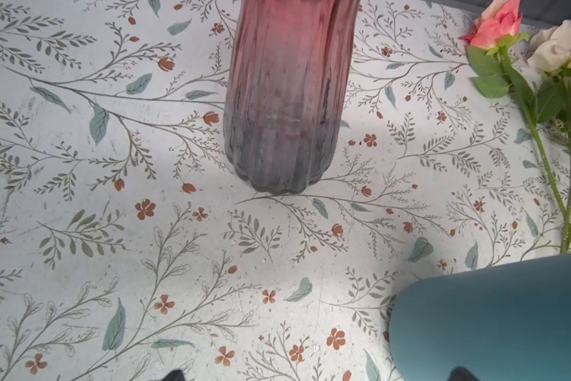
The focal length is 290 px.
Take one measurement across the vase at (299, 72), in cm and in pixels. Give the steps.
Real size ≈ 7.3 cm
Edge pixels: (231, 63), (346, 79)
Size in the image = sqrt((346 - 231)^2 + (79 - 63)^2) = 116 px
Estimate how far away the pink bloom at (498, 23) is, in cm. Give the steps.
Real size ≈ 4.6 cm
Edge pixels: (484, 11), (510, 34)
Size in the image = sqrt((510 - 484)^2 + (34 - 11)^2) = 35 px
Depth = focal length * real size / size in the image = 290 * 4.6 / 35 = 38.1 cm
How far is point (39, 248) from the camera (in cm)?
22.6
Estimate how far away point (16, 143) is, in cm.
24.6
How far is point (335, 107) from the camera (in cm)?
20.1
